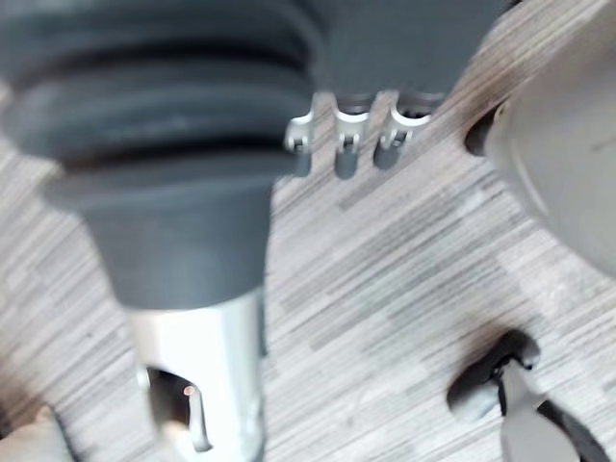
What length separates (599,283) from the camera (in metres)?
0.449

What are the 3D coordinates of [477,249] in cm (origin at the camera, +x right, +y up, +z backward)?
(30.6, -1.3, -49.9)

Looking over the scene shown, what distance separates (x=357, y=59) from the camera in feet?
0.245

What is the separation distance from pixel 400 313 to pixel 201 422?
0.484 meters

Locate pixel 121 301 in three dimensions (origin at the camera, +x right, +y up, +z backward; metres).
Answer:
(-0.060, -0.020, -0.098)

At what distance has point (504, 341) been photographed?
18.74 inches

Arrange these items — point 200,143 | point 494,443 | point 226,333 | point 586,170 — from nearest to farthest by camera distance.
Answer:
point 200,143, point 226,333, point 586,170, point 494,443

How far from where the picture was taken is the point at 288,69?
0.062m

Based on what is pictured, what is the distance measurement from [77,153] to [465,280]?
556 millimetres

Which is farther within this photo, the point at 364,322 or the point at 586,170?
the point at 364,322

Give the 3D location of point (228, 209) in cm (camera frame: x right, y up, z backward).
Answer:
(-1.9, 0.9, -7.7)

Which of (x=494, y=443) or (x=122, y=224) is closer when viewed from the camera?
(x=122, y=224)

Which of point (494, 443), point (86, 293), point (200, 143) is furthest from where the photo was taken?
point (86, 293)

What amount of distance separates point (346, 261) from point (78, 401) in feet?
2.509

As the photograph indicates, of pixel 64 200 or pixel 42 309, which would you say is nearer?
pixel 64 200

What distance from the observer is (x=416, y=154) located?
534mm

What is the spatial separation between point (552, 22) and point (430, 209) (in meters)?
0.382

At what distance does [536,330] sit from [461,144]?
33.6 cm

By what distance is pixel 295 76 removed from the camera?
63 mm

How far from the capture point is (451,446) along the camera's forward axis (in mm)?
493

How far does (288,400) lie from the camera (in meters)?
0.573

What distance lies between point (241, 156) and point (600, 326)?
631 millimetres

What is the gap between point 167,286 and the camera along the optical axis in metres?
0.082
